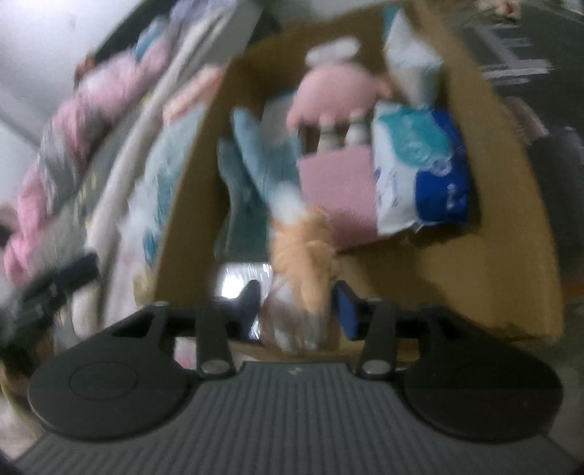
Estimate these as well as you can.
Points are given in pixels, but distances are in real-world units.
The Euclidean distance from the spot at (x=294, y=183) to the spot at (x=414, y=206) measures 0.132m.
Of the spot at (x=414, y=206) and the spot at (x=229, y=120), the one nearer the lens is the spot at (x=414, y=206).
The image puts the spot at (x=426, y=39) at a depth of 0.222m.
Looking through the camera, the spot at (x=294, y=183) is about 0.288m away.
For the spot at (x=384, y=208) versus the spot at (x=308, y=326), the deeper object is the spot at (x=384, y=208).
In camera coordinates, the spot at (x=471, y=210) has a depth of 0.216m.
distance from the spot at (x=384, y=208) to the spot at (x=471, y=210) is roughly 0.089m
